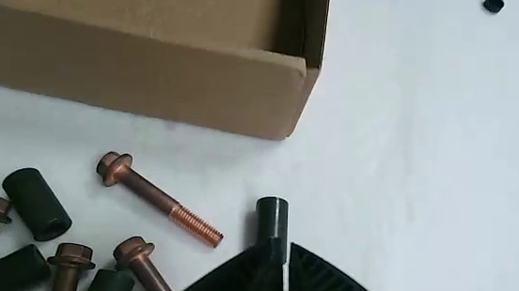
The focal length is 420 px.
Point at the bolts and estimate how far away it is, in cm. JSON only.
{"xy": [161, 199], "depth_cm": 22.2}
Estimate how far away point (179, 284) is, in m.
0.215
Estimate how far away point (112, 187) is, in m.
0.230
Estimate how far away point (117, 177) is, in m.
0.222
